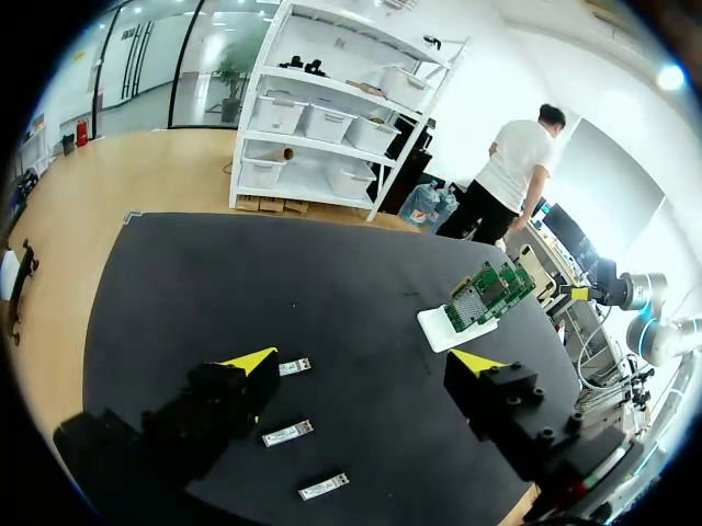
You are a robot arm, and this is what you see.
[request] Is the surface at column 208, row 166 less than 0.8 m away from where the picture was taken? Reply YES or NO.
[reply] NO
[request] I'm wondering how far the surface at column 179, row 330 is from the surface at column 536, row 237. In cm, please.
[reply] My estimate is 280.7 cm.
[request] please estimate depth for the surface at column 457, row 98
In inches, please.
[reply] It's about 67.3 in away.
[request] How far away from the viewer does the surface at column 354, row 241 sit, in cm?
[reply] 46.3 cm.
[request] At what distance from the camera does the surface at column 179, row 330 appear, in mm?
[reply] The surface at column 179, row 330 sits about 209 mm away.
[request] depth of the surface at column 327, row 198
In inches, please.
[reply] It's roughly 64.7 in from the lens.
